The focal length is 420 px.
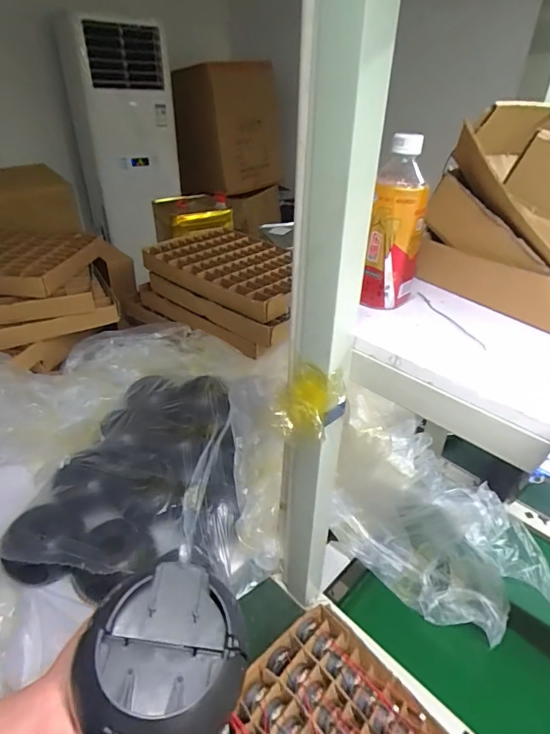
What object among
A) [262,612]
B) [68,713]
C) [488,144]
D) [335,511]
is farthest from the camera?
[335,511]

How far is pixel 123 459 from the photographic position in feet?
2.809

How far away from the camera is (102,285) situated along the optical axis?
1.239 m

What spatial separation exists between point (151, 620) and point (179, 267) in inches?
35.11

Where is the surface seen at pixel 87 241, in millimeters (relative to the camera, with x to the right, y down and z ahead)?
(-550, -367, 1240)

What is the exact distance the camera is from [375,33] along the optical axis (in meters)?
0.292

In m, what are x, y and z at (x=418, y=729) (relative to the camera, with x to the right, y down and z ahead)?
(0.184, 0.464, 0.542)

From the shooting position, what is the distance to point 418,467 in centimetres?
88.6

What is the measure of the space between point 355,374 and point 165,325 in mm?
777

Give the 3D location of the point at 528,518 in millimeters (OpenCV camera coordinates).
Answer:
(527, 314, 877)

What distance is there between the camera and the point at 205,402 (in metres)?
0.981

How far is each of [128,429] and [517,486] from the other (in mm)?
853

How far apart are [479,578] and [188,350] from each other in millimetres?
821

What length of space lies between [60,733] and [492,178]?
636 millimetres

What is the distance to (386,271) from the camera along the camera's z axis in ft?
1.571

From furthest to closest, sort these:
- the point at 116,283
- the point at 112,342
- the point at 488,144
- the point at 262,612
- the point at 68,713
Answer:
the point at 116,283
the point at 112,342
the point at 262,612
the point at 488,144
the point at 68,713

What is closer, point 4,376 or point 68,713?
point 68,713

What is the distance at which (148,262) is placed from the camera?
118.3 centimetres

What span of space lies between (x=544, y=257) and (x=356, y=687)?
59.5 cm

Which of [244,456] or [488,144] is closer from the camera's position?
[488,144]

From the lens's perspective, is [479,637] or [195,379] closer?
[479,637]

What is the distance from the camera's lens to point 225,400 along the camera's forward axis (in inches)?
37.30

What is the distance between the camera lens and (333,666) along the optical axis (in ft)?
1.969
